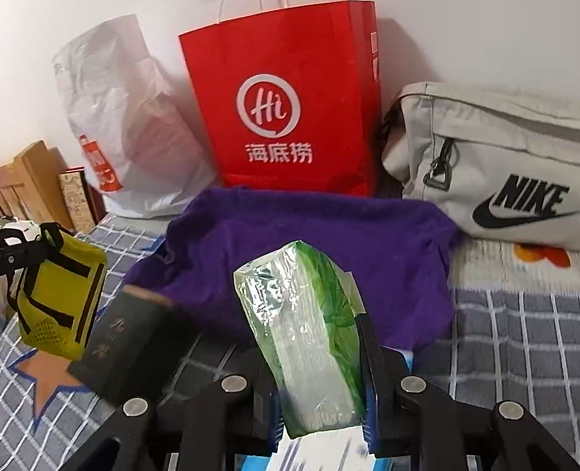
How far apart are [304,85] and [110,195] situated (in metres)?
0.360

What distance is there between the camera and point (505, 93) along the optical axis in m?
0.293

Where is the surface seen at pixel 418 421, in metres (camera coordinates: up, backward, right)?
(-0.043, -0.062, 0.029)

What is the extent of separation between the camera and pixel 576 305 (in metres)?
0.245

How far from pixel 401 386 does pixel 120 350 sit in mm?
263

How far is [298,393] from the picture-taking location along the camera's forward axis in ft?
0.285

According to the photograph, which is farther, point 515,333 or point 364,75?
point 364,75

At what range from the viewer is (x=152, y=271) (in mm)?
377

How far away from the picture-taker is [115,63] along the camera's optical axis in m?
0.340

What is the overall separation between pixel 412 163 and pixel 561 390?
306 millimetres

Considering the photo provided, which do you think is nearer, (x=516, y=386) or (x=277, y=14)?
(x=516, y=386)

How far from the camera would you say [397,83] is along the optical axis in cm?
40.8

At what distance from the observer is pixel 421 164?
14.25 inches

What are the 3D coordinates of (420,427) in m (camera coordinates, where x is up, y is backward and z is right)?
(-0.043, -0.059, 0.028)

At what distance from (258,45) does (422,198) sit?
266mm

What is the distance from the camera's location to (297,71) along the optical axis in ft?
1.090

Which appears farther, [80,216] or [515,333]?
[80,216]

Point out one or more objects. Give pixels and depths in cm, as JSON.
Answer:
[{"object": "grey Nike pouch", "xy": [517, 166], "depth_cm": 28.3}, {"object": "green tissue pack", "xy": [307, 329], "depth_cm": 9.3}, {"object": "dark booklet", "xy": [128, 345], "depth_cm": 25.5}]
